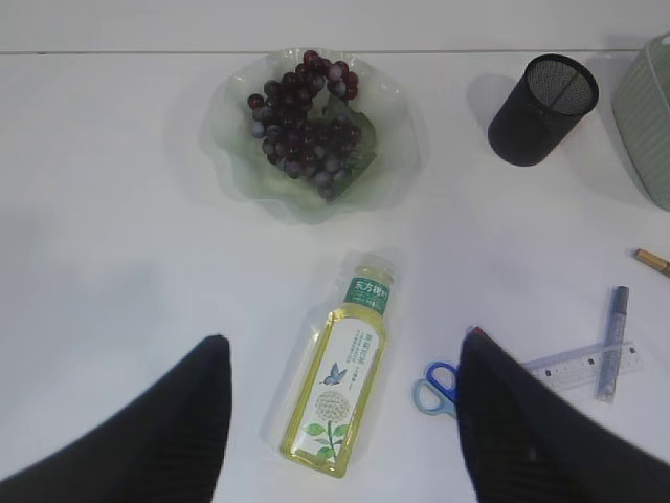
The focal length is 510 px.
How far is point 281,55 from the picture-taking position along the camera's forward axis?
1.928 ft

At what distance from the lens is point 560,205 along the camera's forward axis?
0.616 meters

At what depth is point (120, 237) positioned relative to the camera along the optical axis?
53.7 cm

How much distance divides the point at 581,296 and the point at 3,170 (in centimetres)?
63.8

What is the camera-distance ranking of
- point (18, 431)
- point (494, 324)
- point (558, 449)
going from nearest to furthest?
point (558, 449) → point (18, 431) → point (494, 324)

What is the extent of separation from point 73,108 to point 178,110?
0.115 m

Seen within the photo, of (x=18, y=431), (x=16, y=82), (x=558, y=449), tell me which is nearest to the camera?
(x=558, y=449)

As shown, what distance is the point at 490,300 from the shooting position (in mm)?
557

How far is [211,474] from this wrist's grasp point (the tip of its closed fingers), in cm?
3.6

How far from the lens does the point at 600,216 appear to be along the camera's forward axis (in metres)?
0.616

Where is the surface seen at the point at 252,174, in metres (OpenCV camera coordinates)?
(-0.089, -0.064, 0.552)

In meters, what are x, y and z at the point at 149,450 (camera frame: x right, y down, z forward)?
(-0.027, 0.031, 0.074)

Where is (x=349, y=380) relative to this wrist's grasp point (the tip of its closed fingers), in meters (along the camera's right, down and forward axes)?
(0.009, 0.095, 0.324)

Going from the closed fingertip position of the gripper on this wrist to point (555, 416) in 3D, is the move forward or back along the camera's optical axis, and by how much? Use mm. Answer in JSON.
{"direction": "back", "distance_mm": 37}

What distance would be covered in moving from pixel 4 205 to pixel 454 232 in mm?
480

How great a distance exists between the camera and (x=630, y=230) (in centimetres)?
61.4

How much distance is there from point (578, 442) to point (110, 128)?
1.988ft

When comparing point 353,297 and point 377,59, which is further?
point 377,59

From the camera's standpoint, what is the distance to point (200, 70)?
2.072 feet

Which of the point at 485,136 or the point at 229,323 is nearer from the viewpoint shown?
the point at 229,323

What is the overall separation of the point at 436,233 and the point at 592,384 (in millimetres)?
220

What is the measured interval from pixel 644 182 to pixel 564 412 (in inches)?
25.85

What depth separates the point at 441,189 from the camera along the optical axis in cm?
60.5

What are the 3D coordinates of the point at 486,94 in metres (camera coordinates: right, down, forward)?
(0.194, -0.180, 0.670)

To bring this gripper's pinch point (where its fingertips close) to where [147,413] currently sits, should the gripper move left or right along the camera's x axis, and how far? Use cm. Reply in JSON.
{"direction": "left", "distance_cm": 3.3}

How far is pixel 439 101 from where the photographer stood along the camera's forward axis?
656 mm
